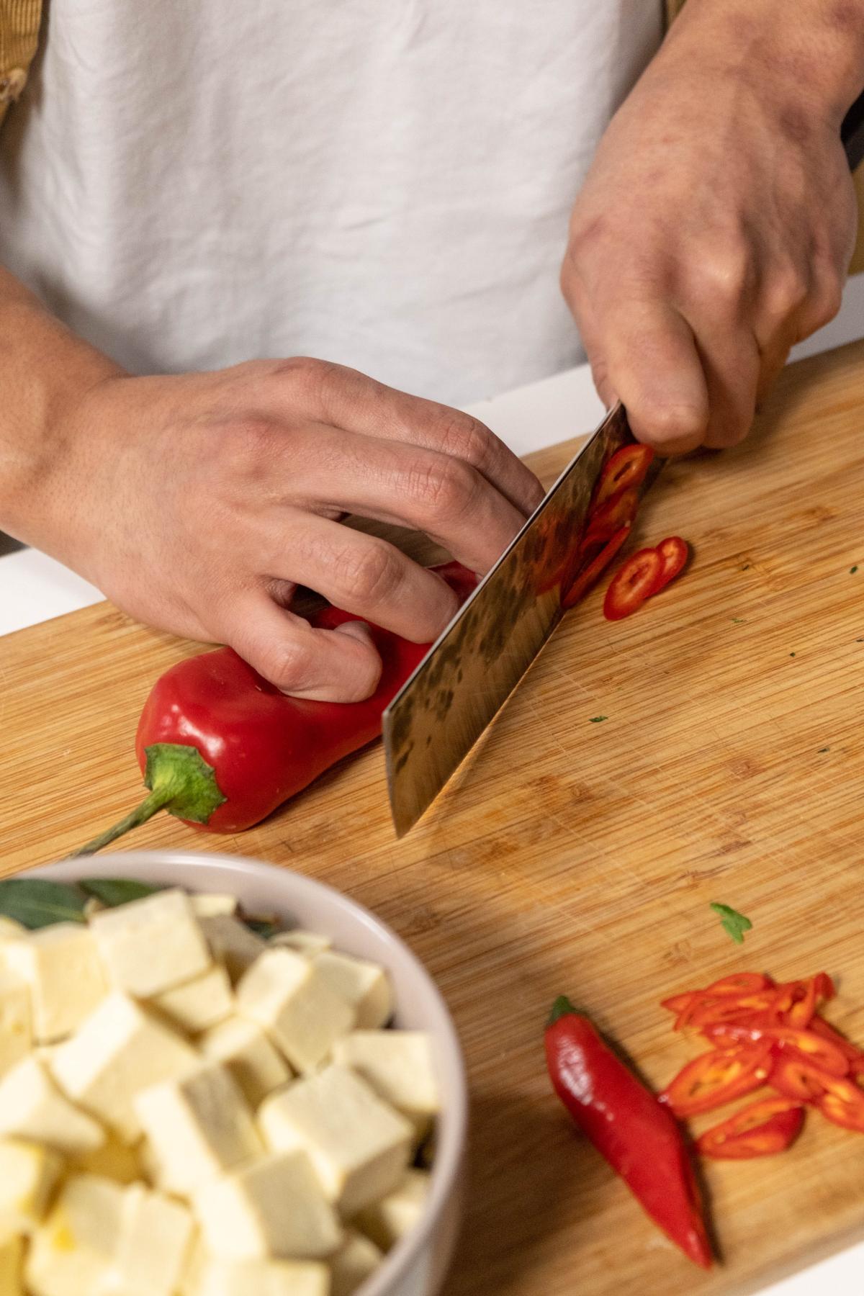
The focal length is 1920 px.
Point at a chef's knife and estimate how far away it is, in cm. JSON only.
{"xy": [492, 639], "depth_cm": 60.6}
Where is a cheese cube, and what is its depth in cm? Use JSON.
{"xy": [119, 1062], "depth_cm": 44.5}
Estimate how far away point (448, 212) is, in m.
0.81
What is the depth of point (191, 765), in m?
0.59
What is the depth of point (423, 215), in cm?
80.4
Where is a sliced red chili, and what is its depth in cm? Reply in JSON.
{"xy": [718, 1078], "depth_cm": 51.8}
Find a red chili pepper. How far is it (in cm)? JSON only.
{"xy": [253, 734], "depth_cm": 59.3}
